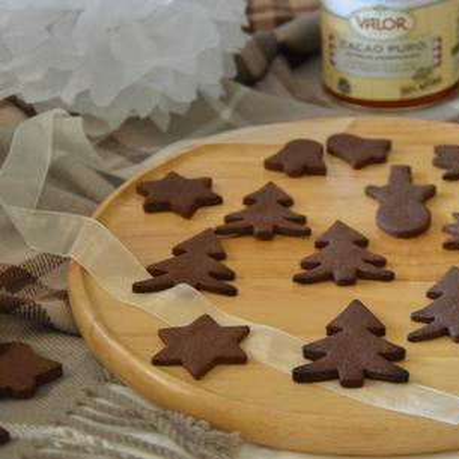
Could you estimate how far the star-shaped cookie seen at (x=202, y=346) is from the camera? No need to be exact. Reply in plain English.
The star-shaped cookie seen at (x=202, y=346) is at a depth of 30 in.
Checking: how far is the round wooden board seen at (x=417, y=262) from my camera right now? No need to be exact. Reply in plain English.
In this image, the depth of the round wooden board seen at (x=417, y=262) is roughly 33 in.
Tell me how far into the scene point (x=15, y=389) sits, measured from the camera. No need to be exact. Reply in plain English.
From the viewpoint of this photo, point (x=15, y=389) is 30 in away.
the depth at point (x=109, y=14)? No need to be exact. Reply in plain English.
The estimated depth of point (x=109, y=14) from the camera is 36 in.
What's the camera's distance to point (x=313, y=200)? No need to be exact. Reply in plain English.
Point (x=313, y=200) is at a depth of 35 in.
